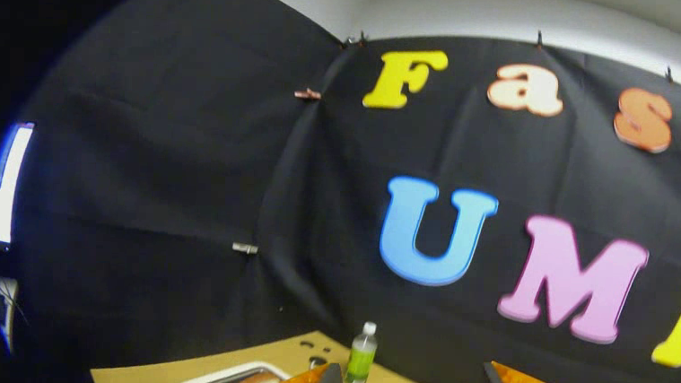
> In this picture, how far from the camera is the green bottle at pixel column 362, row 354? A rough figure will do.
The green bottle at pixel column 362, row 354 sits about 23 inches away.
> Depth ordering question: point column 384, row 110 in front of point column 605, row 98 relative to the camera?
No
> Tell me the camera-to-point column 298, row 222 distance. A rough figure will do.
About 43 inches from the camera.
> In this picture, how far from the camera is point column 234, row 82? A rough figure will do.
Depth: 38 inches.
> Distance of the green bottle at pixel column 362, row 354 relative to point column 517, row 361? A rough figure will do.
roughly 16 inches
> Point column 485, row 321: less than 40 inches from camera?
Yes
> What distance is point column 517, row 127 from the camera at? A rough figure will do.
Roughly 28 inches.
